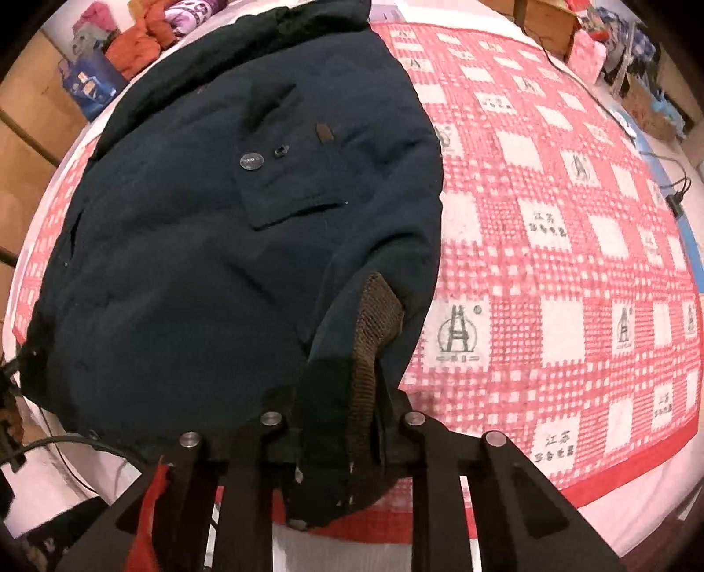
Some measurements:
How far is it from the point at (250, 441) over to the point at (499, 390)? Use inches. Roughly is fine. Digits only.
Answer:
6
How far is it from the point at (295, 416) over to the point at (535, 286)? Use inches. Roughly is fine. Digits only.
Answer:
7
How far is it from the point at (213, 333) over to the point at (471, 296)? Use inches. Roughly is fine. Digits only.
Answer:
6
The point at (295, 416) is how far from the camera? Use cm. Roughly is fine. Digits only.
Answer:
8
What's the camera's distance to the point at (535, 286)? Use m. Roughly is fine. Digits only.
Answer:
0.15
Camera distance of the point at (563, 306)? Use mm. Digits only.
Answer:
144
